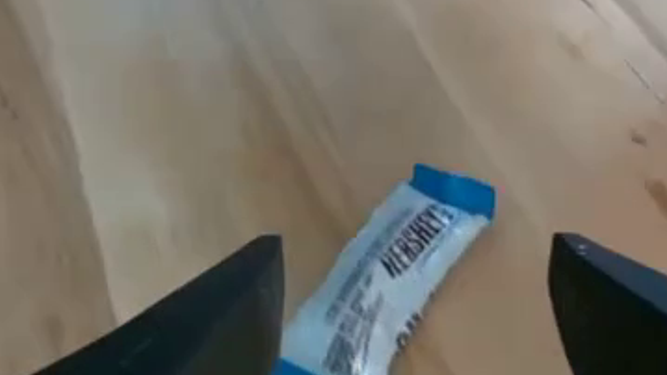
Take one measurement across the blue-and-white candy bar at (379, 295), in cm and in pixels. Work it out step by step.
True size ≈ 3.1 cm
Edges: (331, 268), (418, 318)
Apparent size = √((418 - 331)² + (318 - 268)²) = 100 px
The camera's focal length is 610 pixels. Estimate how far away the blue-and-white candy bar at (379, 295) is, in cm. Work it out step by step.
Distance from the camera = focal length · true size / apparent size = 610 · 3.1 / 100 = 18.9 cm
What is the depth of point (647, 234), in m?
0.202
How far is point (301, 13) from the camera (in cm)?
25.1
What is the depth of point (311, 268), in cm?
19.5
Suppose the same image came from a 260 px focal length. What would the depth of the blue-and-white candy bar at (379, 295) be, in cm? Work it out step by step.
Distance from the camera = focal length · true size / apparent size = 260 · 3.1 / 100 = 8.1 cm
